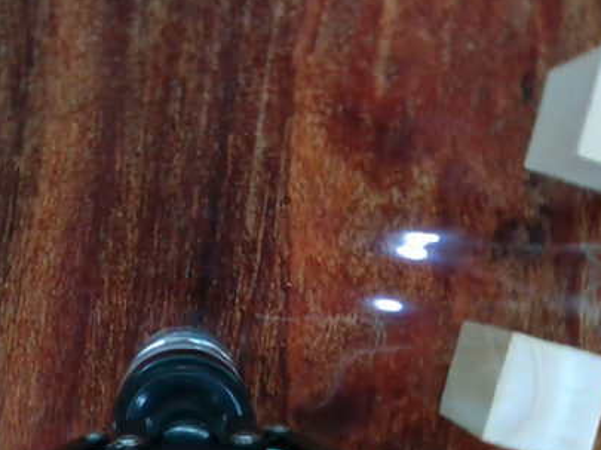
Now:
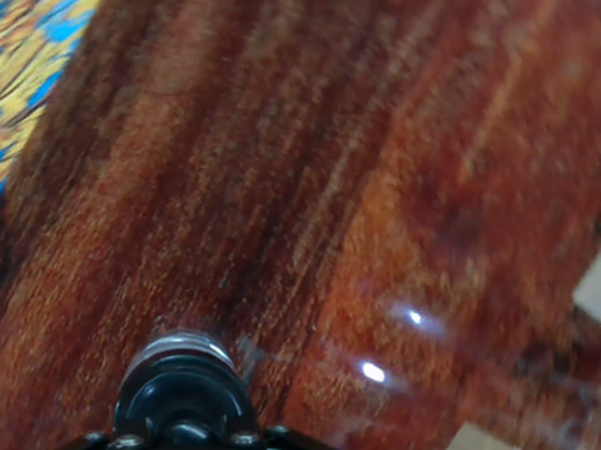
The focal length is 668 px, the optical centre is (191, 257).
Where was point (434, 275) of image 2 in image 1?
[385, 194]
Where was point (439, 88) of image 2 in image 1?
[328, 14]
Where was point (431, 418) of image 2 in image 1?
[430, 329]
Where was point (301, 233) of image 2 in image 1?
[246, 200]
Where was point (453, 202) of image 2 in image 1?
[379, 118]
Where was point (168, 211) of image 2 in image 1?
[112, 224]
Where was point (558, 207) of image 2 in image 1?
[481, 86]
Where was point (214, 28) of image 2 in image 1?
[96, 33]
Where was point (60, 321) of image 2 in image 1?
[47, 363]
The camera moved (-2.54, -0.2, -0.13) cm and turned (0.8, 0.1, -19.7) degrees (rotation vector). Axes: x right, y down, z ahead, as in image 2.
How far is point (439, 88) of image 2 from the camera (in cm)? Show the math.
Same point in image 1: (328, 14)
Lens distortion: small
Without the rotation = (328, 14) rotated by (-0.8, -0.1, 19.7) degrees = (398, 84)
Shift in x = 398 - 439 = -41 px
Pixels from centre = 398 - 191 = 207 px
Depth = (focal length × move right - pixels from centre × move ahead) / shift = (668 × (-2.54) - 207 × (-0.13)) / (-41) = (-1696.72 - (-26.91)) / (-41) = -1669.81 / (-41) = 40.7 cm
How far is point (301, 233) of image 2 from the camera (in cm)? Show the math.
Same point in image 1: (246, 200)
Lens distortion: small
Without the rotation = (246, 200) rotated by (-0.8, -0.1, 19.7) degrees = (259, 231)
Shift in x = 259 - 301 = -42 px
Pixels from centre = 259 - 191 = 68 px
Depth = (focal length × move right - pixels from centre × move ahead) / shift = (668 × (-2.54) - 68 × (-0.13)) / (-42) = (-1696.72 - (-8.84)) / (-42) = -1687.88 / (-42) = 40.2 cm
